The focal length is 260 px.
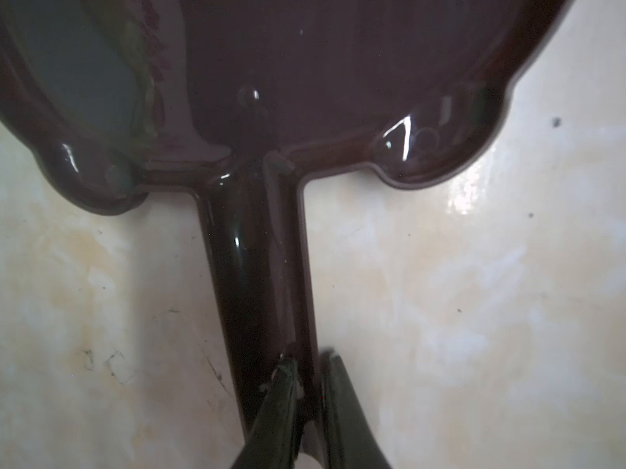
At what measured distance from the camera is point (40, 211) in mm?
96

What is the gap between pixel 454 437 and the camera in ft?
0.33

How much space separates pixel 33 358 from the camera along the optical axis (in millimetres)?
116

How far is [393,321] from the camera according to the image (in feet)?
0.30

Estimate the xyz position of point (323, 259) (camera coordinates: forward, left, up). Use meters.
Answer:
(0.087, -0.003, -0.008)

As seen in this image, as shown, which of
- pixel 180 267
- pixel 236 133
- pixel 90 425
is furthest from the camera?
pixel 90 425

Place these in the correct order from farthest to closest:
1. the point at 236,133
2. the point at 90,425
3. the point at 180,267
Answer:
1. the point at 90,425
2. the point at 180,267
3. the point at 236,133

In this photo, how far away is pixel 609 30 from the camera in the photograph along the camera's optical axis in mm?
63

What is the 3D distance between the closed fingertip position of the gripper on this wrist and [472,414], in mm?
60

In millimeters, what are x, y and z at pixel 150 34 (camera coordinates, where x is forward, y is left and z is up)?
(71, 46, 53)

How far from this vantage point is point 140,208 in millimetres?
91

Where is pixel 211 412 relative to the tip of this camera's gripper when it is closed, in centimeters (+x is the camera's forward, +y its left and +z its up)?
(1.5, 4.0, -2.2)

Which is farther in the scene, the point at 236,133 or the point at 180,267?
the point at 180,267

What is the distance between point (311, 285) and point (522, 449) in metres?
0.09

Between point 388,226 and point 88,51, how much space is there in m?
0.10

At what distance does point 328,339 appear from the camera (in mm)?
95

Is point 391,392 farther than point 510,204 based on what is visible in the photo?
Yes

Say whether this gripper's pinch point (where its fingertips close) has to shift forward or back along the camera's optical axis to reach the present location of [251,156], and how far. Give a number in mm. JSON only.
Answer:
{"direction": "back", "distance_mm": 21}

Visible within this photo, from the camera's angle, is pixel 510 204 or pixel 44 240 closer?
pixel 510 204

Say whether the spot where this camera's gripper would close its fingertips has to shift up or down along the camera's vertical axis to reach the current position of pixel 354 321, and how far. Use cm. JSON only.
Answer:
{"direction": "up", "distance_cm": 1.9}

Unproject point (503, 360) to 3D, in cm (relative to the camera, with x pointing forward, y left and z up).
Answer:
(9.0, -6.3, -3.9)

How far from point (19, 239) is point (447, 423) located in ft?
0.57

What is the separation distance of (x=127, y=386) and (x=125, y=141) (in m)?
0.10

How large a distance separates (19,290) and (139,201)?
7.7 cm

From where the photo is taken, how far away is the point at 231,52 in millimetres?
70

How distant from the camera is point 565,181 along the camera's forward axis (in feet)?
0.24
